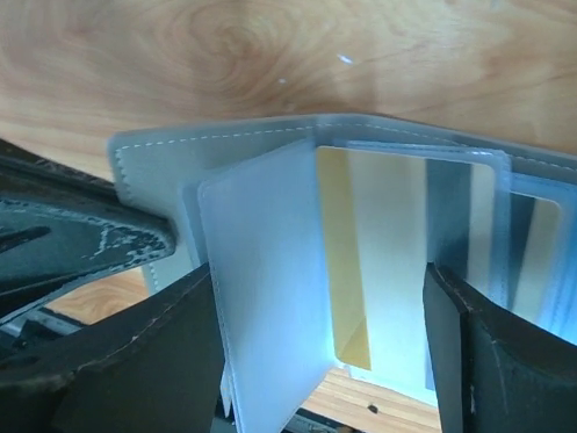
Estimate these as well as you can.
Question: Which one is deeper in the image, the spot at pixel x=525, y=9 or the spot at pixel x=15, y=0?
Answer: It's the spot at pixel x=15, y=0.

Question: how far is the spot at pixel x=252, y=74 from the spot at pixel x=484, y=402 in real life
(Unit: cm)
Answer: Estimated: 12.6 centimetres.

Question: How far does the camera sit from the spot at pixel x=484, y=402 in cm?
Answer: 7.9 centimetres from the camera.

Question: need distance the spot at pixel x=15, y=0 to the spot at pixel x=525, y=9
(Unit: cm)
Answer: Around 20.7 centimetres.

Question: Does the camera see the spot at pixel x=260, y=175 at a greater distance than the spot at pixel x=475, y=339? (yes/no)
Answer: Yes

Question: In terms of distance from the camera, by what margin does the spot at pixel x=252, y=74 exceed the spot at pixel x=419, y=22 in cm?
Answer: 4.0 centimetres farther.

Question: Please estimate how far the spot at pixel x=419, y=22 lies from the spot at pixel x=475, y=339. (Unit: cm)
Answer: Around 8.5 centimetres, point to point.

